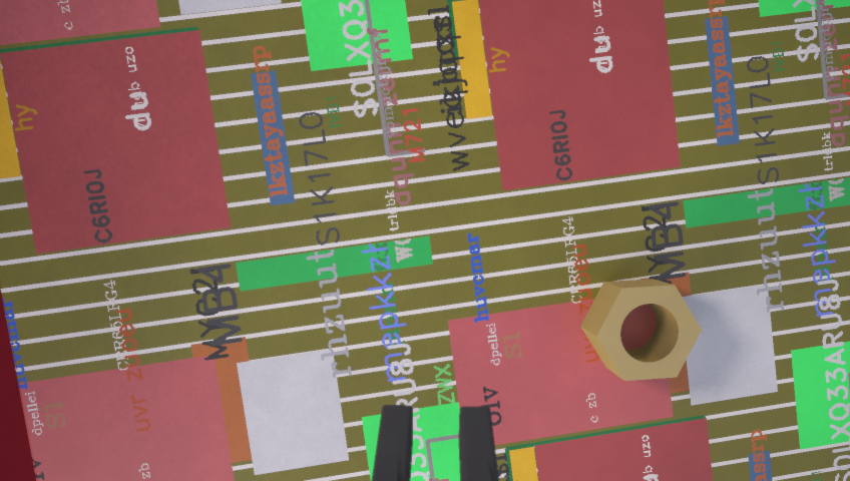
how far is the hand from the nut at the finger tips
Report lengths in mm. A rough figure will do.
about 163 mm

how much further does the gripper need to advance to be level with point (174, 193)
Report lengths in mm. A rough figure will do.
about 131 mm

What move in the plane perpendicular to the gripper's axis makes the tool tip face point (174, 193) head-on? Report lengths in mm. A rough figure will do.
left 110 mm, up 8 mm

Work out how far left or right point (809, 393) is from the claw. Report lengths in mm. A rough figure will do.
right 170 mm

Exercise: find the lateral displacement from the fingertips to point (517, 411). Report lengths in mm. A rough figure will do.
right 36 mm

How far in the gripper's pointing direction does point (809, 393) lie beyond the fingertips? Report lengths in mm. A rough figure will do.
about 127 mm

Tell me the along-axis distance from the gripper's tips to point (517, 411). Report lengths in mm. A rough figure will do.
about 113 mm

